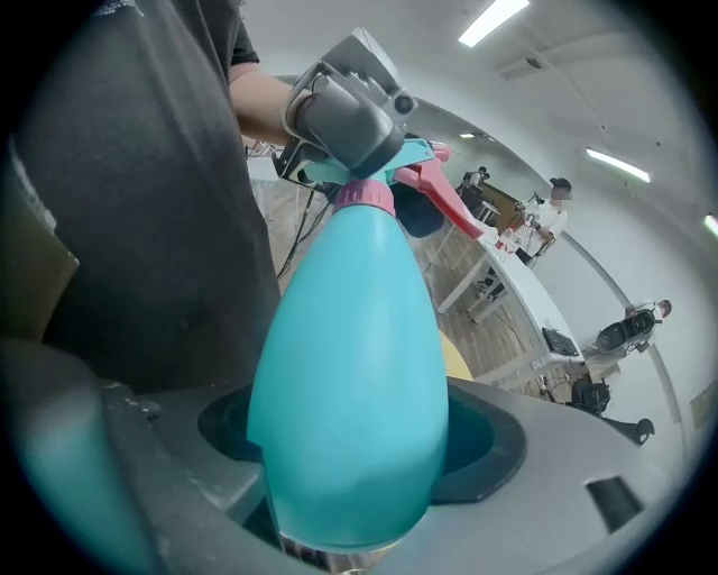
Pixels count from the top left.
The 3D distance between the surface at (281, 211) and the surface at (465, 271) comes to 321 cm.
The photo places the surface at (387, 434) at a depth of 6 cm.
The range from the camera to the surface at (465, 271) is 257 cm.
